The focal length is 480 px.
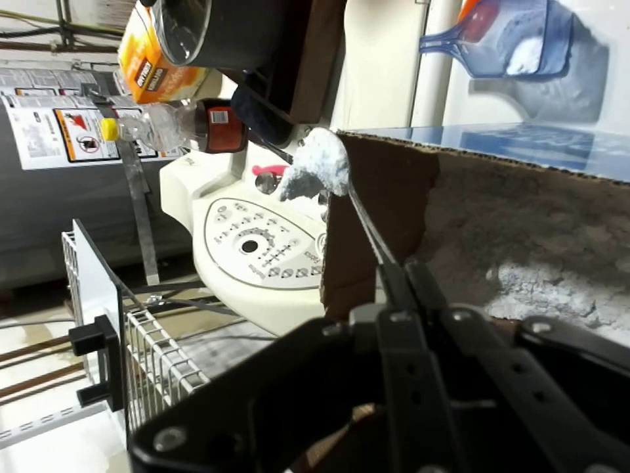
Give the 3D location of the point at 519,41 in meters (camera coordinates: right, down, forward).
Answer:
(0.168, -0.160, 0.395)

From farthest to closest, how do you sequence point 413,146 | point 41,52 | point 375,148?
1. point 41,52
2. point 375,148
3. point 413,146

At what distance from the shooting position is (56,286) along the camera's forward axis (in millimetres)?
1313

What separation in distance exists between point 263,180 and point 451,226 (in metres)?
0.506

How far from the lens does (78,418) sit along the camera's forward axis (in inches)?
31.77

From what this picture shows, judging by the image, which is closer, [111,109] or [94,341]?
[94,341]

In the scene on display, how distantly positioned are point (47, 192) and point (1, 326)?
0.356 meters

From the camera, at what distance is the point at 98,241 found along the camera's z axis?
122.2 cm

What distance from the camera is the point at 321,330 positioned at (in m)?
0.119

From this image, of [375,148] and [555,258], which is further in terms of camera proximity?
[555,258]

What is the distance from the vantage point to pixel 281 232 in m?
0.770

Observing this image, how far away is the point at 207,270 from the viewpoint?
2.562ft

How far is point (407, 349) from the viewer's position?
10.7cm

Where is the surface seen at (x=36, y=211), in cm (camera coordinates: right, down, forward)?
(-63.5, -5.6, 110.4)

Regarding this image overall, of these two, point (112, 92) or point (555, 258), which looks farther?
point (112, 92)

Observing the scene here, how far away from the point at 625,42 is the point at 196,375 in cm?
49.9

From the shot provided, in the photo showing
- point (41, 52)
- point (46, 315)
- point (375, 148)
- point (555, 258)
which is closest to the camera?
point (375, 148)

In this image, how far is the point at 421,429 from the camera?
3.15 inches

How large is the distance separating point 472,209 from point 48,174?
100.4cm

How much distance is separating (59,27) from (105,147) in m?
1.018

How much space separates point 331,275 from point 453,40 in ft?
0.832

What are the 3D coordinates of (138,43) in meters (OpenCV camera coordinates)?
(-0.317, -0.349, 0.874)

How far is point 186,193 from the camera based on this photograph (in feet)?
3.217
